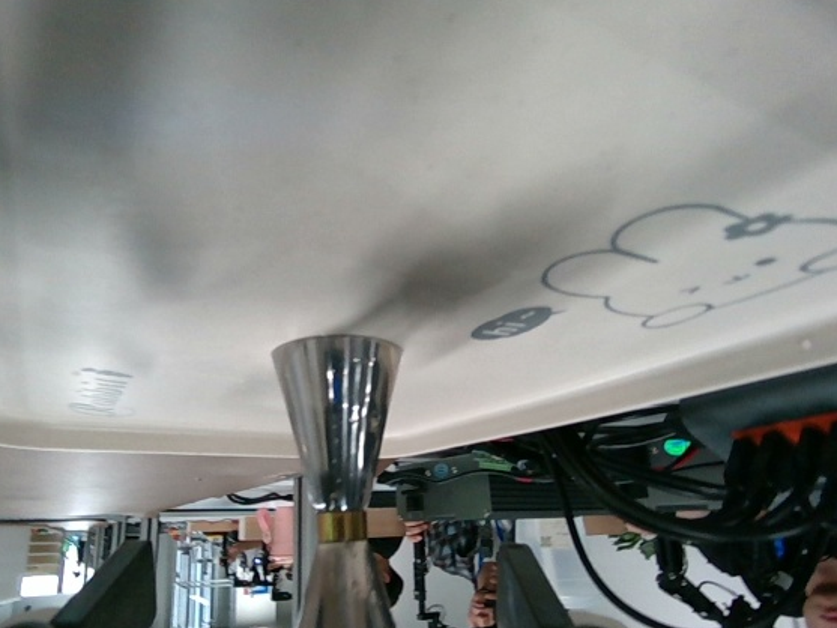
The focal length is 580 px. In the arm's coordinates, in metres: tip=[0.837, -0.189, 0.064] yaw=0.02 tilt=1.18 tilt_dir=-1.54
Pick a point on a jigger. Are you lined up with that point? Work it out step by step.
Jigger: at (340, 501)
Where the gripper would land if it went straight down: (325, 556)
Offset right in the picture ~ 0.005 m
Offset up in the picture ~ 0.002 m
Picture right, in the arm's axes = (cos(yaw), sin(yaw)) = (cos(0.02), sin(0.02)) = (1.000, 0.020)
Picture up, in the arm's axes = (-sin(yaw), cos(yaw)) = (-0.020, 1.000)
Move = offset right * picture right + offset up * picture up = 0.005 * (1.000, 0.020) + 0.002 * (-0.020, 1.000) = (0.005, 0.002) m
Target = tip + move = (0.837, -0.189) + (0.005, 0.002) = (0.842, -0.187) m
Length of the move = sqrt(0.005**2 + 0.002**2) = 0.005 m
Lined up (within 0.02 m)? 0.005 < 0.02, so yes
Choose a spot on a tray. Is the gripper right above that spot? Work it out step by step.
Tray: at (176, 215)
Where the gripper would land if it went straight down: (325, 556)
Offset right in the picture ~ -0.018 m
Offset up in the picture ~ 0.085 m
Picture right, in the arm's axes = (cos(yaw), sin(yaw)) = (cos(0.02), sin(0.02)) = (1.000, 0.020)
Picture up, in the arm's axes = (-sin(yaw), cos(yaw)) = (-0.020, 1.000)
Move = offset right * picture right + offset up * picture up = -0.018 * (1.000, 0.020) + 0.085 * (-0.020, 1.000) = (-0.020, 0.085) m
Target = tip + move = (0.837, -0.189) + (-0.020, 0.085) = (0.817, -0.104) m
Length of the move = sqrt((-0.020)**2 + 0.085**2) = 0.087 m
Lined up (within 0.02 m)? 0.087 >= 0.02, so no
